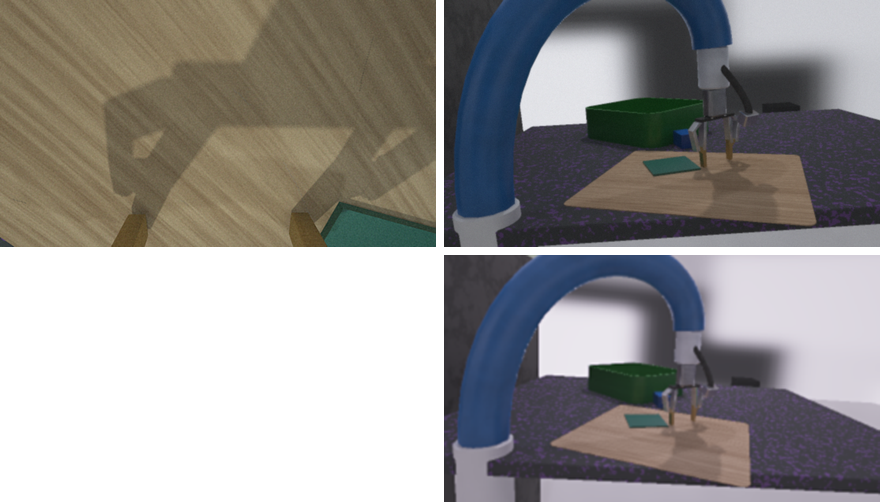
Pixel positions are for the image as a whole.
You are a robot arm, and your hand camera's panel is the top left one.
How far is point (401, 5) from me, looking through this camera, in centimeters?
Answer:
The depth is 8.5 centimeters.
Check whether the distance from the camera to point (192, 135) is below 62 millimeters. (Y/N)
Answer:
N.
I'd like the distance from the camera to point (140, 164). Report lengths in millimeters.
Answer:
About 109 millimeters from the camera.
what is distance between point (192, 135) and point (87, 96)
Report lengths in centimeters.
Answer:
Somewhere around 4.1 centimeters.
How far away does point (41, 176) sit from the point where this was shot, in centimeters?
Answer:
11.2 centimeters, roughly.
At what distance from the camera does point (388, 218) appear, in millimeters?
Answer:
113 millimeters.
